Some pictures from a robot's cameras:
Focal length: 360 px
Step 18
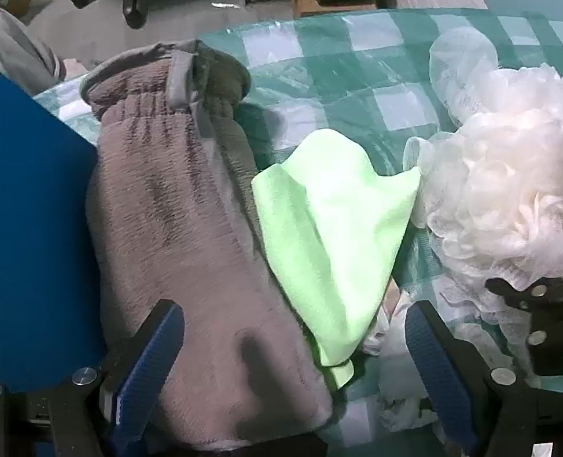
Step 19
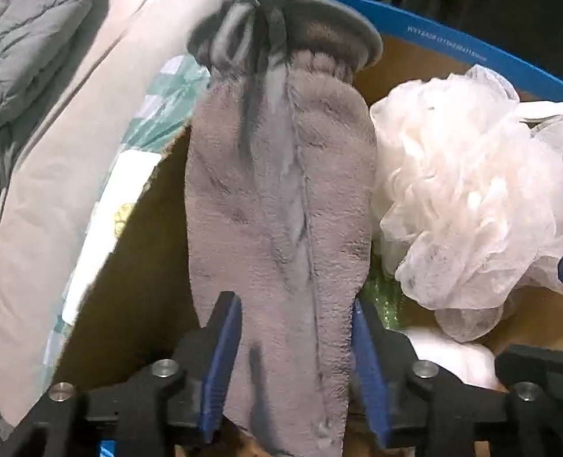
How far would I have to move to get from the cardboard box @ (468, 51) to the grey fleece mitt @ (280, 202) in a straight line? Around 18.1 cm
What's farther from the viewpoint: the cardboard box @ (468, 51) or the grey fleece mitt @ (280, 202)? The cardboard box
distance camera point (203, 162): Around 14.4 cm
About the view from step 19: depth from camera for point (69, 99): Around 65.5 cm
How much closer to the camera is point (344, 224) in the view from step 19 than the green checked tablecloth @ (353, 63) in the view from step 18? 8.4 cm
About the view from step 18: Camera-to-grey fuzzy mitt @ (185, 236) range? Around 15.6 cm
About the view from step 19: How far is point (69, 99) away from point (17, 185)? Around 22.3 cm
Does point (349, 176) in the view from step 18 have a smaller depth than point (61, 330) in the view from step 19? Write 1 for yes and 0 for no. 1
